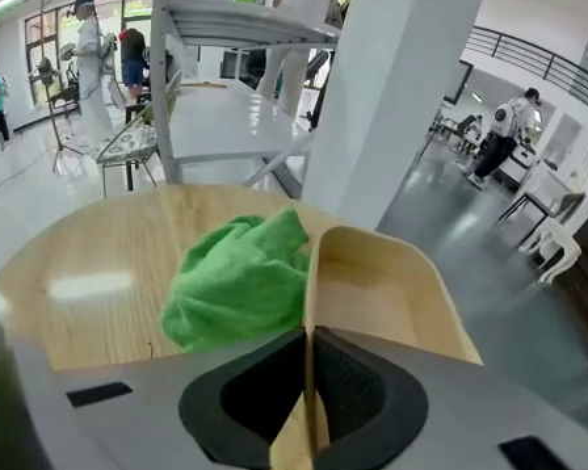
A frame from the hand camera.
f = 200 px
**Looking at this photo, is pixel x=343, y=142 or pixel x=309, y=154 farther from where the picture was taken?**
pixel x=309, y=154

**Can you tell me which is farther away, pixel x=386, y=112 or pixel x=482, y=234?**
pixel x=482, y=234

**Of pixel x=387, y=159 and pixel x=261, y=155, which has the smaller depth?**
pixel x=387, y=159

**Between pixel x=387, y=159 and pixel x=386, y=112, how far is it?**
about 14.6 centimeters

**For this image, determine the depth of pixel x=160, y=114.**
about 40.4 centimeters

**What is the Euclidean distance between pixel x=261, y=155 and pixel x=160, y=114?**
about 33.0 centimeters

